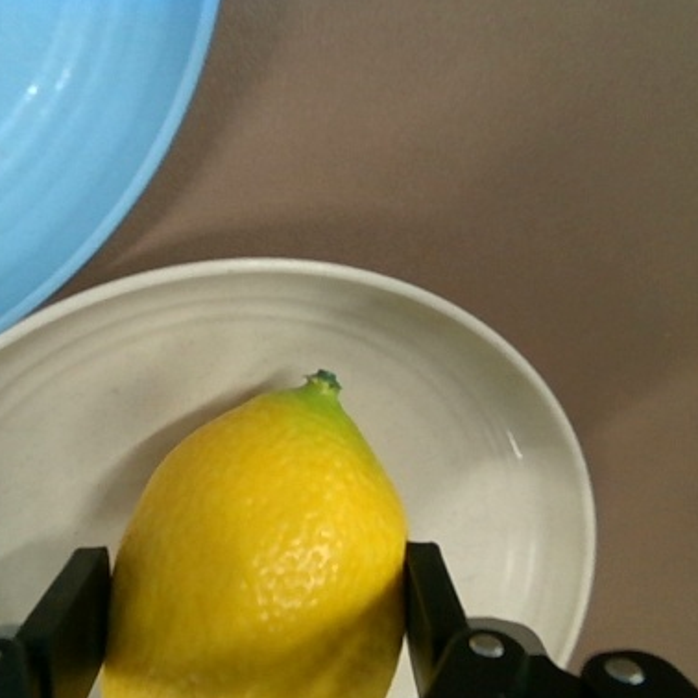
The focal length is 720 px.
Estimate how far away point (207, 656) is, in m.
0.127
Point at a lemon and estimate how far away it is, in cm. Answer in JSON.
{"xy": [255, 637], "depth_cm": 12.7}
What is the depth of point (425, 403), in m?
0.183
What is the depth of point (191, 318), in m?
0.164
